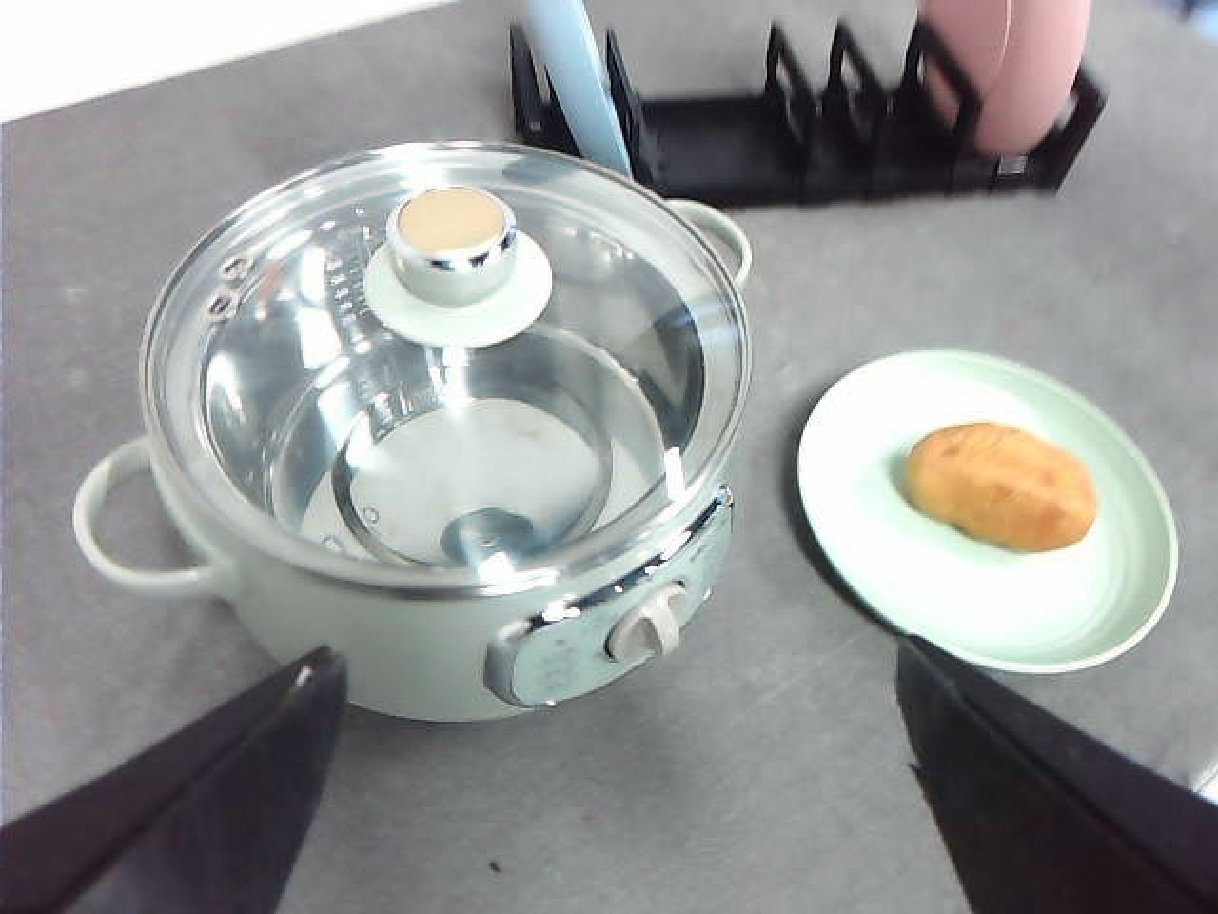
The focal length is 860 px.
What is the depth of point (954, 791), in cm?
10.9
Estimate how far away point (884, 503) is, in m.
0.489
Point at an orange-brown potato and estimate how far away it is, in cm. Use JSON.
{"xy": [1003, 486], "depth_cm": 43.9}
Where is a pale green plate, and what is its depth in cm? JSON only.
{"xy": [866, 503], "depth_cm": 48.8}
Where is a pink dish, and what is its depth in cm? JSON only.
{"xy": [1009, 65], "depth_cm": 56.3}
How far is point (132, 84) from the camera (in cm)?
67.6
